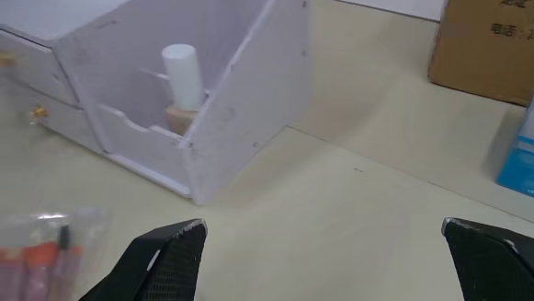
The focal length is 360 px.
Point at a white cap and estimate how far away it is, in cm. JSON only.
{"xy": [180, 57], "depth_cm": 25.2}
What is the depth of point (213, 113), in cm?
28.0
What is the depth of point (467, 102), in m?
0.425
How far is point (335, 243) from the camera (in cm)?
28.6
